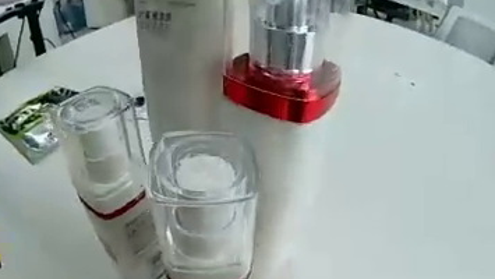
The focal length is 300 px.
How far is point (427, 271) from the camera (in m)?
0.164
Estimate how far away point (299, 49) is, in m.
0.085
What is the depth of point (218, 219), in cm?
7.8
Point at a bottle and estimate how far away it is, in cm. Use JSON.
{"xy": [202, 184], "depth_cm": 7.7}
